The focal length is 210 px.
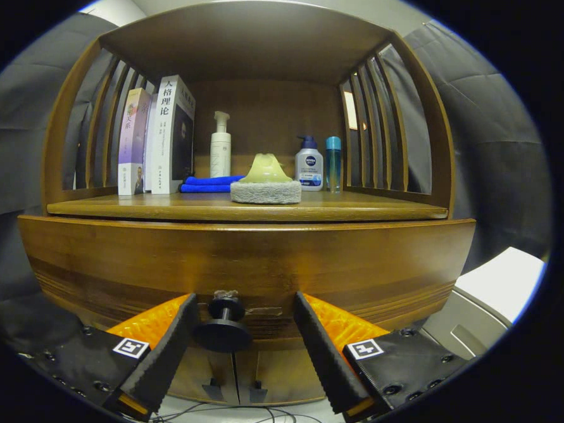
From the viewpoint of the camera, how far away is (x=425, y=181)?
10.45 inches

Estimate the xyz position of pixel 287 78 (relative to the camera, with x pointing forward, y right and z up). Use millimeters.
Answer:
(474, 32, 430)

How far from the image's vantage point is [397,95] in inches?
10.82

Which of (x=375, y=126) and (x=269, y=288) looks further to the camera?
(x=375, y=126)

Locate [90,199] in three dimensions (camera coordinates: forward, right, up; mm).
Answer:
(208, -280, 23)

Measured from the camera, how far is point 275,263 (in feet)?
0.485

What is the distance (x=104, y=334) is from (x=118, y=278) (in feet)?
0.330

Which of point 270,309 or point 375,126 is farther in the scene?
point 375,126

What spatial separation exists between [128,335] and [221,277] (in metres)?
0.086

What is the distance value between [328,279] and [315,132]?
47.8 cm

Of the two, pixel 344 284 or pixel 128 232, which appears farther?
pixel 344 284

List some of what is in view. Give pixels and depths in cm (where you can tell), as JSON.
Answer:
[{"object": "yellow handle", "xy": [266, 175], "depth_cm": 20.0}, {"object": "wooden cabinet", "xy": [430, 169]}, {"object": "drawer", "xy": [248, 258]}, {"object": "slim teal bottle", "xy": [334, 161], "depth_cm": 45.2}, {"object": "white pump bottle", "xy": [221, 147], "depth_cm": 39.6}, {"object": "countertop", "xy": [367, 209]}]

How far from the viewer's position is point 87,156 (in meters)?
0.224

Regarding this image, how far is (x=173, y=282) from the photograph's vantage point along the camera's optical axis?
13.8 cm

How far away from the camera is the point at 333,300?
0.523ft

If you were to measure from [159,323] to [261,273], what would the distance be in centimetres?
8.3

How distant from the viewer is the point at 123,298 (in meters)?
0.132

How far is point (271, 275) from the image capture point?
0.148 m
